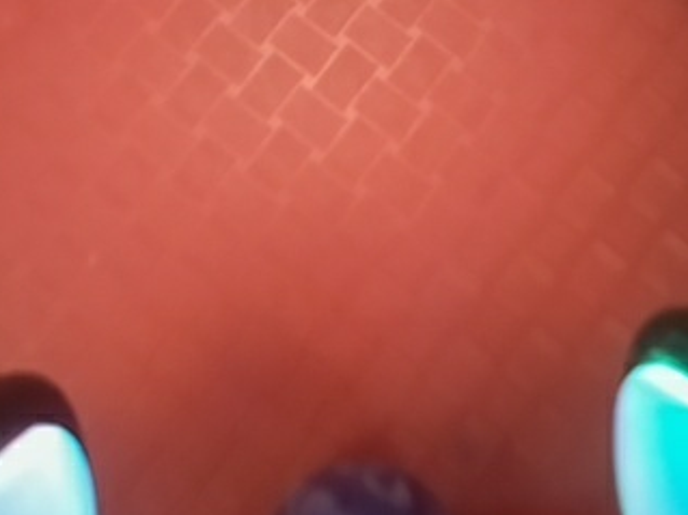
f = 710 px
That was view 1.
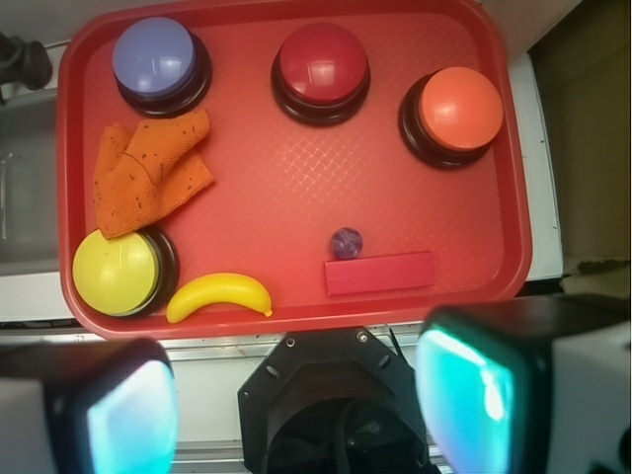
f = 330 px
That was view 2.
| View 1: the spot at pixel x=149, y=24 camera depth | 111 millimeters |
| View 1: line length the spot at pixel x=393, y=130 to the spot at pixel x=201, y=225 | 34 millimeters |
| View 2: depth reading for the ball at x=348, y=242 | 268 millimeters |
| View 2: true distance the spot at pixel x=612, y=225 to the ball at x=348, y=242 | 222 millimeters |
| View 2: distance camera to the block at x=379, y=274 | 278 millimeters |
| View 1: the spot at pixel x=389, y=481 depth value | 96 millimeters |
